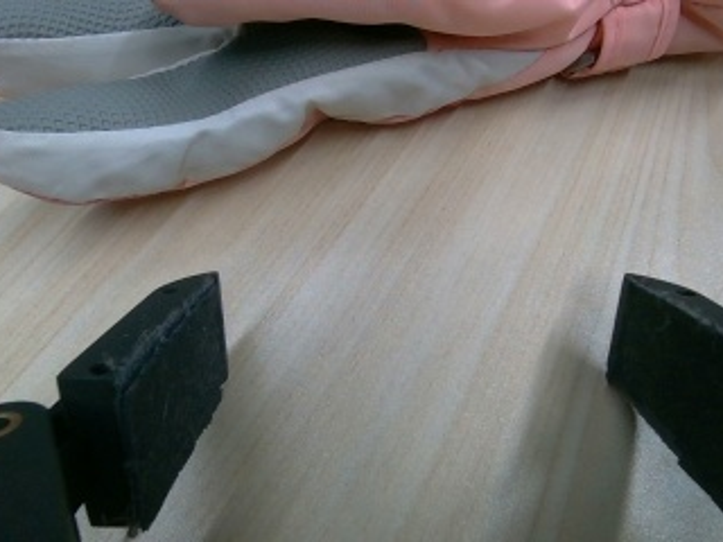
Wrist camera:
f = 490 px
1. I'm checking: the spot at pixel (416, 170) further than 9 cm from the camera?
yes
2. 27 cm — is the spot at pixel (432, 73) closer than that to the camera?
yes
3. Is the spot at pixel (649, 197) nearer the camera than the spot at pixel (410, 389), or is it the reverse?
the spot at pixel (410, 389)
4. Could you estimate how far the spot at pixel (145, 71) is from the camera?
12.1 cm
